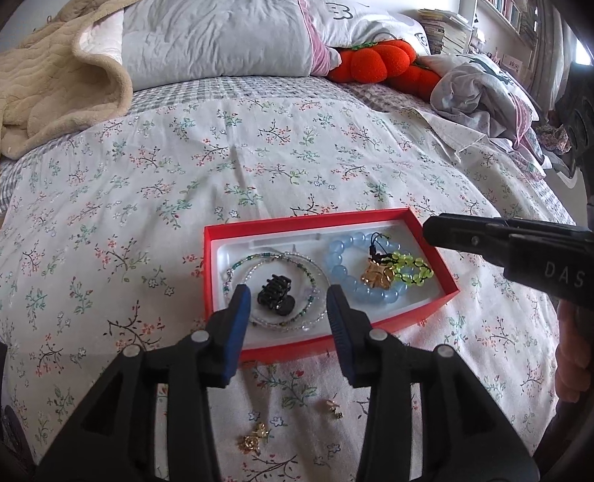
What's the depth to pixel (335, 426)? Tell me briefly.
Approximately 12.7 cm.
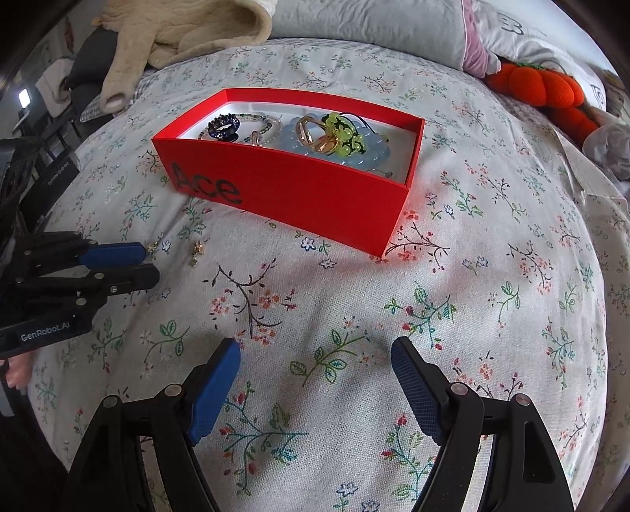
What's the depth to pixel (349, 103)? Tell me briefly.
Approximately 14.5 cm.
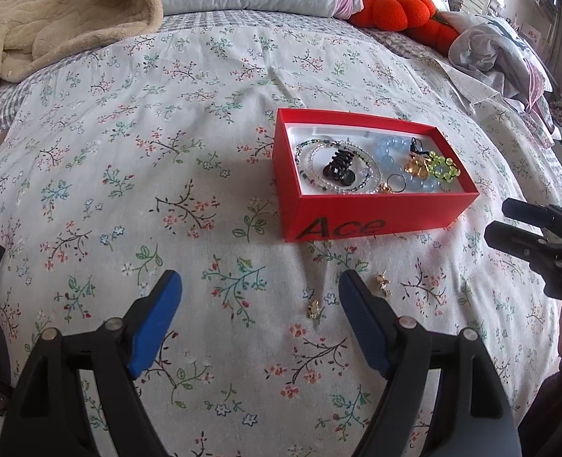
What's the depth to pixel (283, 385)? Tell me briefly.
Approximately 13.6 cm.
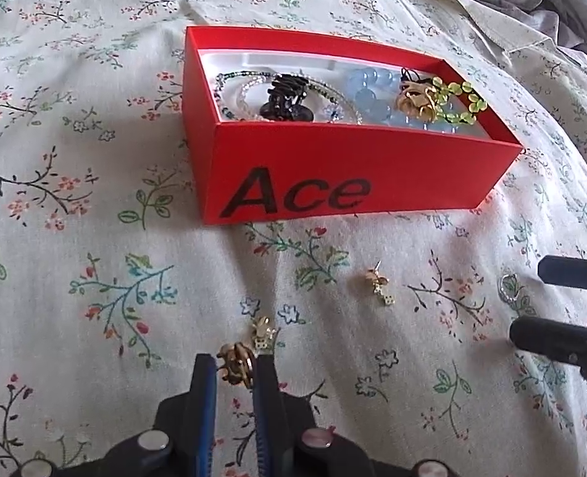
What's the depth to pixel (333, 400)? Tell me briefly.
Approximately 14.2 cm.
